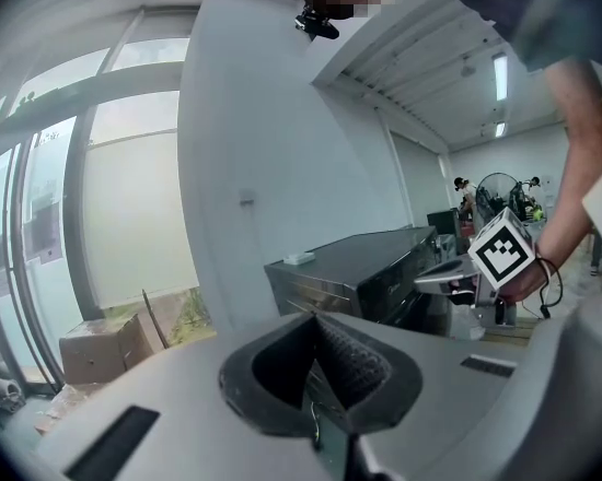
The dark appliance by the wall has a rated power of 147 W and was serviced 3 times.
Prompt: From where this photo was taken, how far away is the machine located at (368, 270)? Say it as you would aloud.
Response: one foot

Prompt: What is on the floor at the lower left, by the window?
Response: A cardboard box

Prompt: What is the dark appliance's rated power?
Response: The dark appliance's rated power is 147 W.

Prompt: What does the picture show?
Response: A wide-angle gripper view of a bright room with a dark appliance against a white wall, tall windows on the left, and a person's arm holding a device with a marker cube on the right.

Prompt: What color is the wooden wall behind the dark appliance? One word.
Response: White (painted, not visibly wooden)

Prompt: What's the distance to pixel (463, 234) from the camera position? Say it as you would aloud.
Response: eight feet

